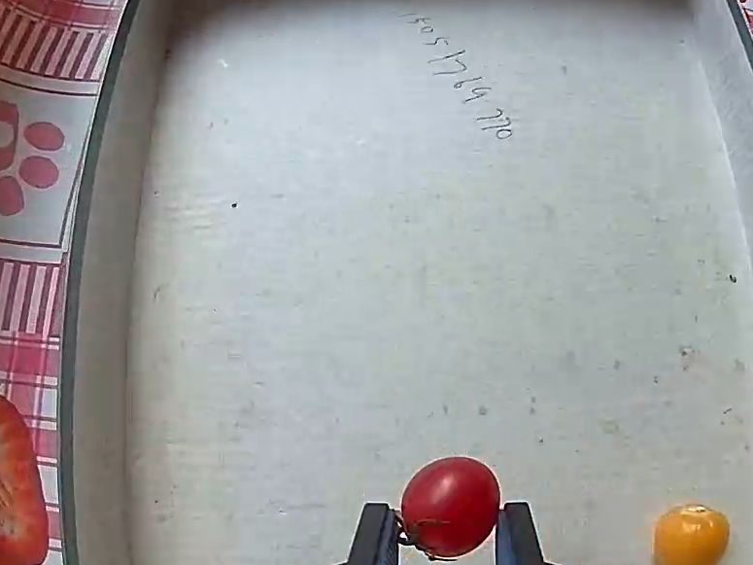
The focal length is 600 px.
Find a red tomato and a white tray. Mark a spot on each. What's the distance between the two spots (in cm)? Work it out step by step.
Red tomato: pixel (450, 503), depth ≈ 11.4 cm
White tray: pixel (353, 258), depth ≈ 17.1 cm
Offset across the image ≈ 6.4 cm
Depth offset = 17.1 − 11.4 = 5.7 cm
Total distance = √(offset across the image² + depth offset²) = √(6.4² + 5.7²) = 8.6 cm
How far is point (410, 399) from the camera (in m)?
0.17
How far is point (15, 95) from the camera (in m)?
0.16
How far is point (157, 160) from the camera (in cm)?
17.4
